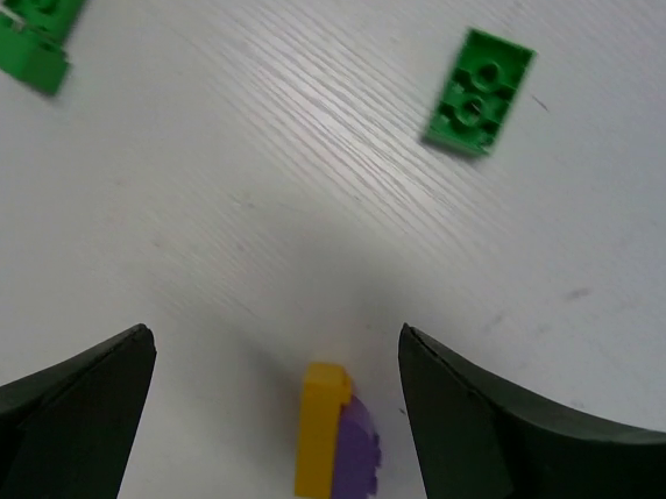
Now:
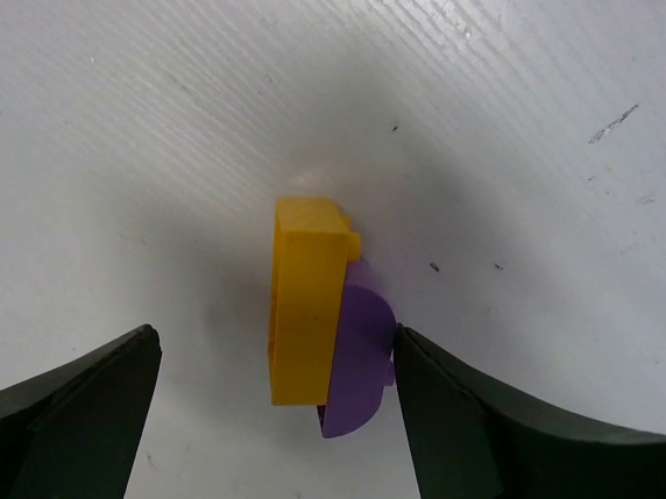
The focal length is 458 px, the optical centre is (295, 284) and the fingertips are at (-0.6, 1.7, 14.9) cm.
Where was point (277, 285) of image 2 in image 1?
[301, 416]
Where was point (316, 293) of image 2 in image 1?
[322, 422]
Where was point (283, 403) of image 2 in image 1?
[301, 495]
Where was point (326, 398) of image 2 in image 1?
[329, 498]
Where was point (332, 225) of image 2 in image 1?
[333, 380]
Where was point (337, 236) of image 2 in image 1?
[333, 387]
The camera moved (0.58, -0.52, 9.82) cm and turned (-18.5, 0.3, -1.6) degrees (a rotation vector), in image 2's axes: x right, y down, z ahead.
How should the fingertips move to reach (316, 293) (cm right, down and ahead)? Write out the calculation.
In image 1: (322, 422)
Lens distortion: too large to triangulate
Depth by eye ≈ 13.8 cm
Right of the camera = (x - centre x) × depth / focal length = (316 - 295) × 13.8 / 458 = 0.6 cm
Down from the camera = (y - centre y) × depth / focal length = (293 - 284) × 13.8 / 458 = 0.3 cm
From the fingertips = (right, down, depth) - fingertips = (0.6, 0.3, 13.8) - (-0.6, 1.7, 14.9) = (1.2, -1.4, -1.1) cm
Between the fingers? maybe
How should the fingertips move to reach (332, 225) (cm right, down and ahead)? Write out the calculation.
In image 1: (333, 380)
Lens distortion: too large to triangulate
Depth by eye ≈ 13.5 cm
Right of the camera = (x - centre x) × depth / focal length = (332 - 295) × 13.5 / 458 = 1.1 cm
Down from the camera = (y - centre y) × depth / focal length = (225 - 284) × 13.5 / 458 = -1.7 cm
From the fingertips = (right, down, depth) - fingertips = (1.1, -1.7, 13.5) - (-0.6, 1.7, 14.9) = (1.7, -3.4, -1.4) cm
Between the fingers? no
